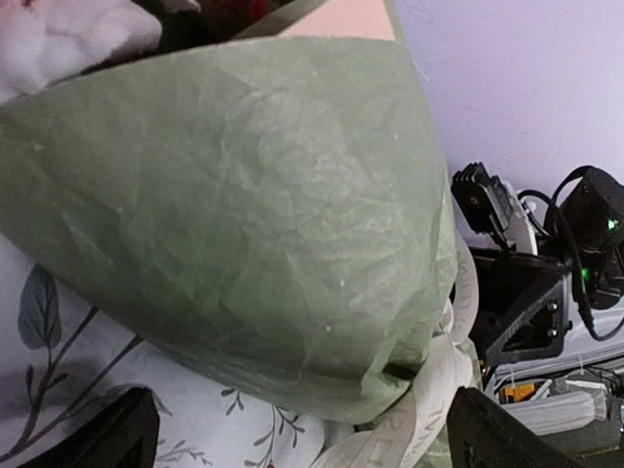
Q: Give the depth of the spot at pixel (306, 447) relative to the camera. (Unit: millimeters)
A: The camera is 166 mm from the spot at pixel (306, 447).
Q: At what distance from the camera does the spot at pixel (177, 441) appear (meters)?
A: Depth: 0.111 m.
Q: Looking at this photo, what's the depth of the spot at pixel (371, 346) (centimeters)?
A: Its depth is about 9.2 cm.
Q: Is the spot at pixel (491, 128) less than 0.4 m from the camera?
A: No
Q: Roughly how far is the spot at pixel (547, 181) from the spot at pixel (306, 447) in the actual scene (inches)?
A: approx 24.6 in
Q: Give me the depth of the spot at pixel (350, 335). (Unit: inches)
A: Around 3.4 in.
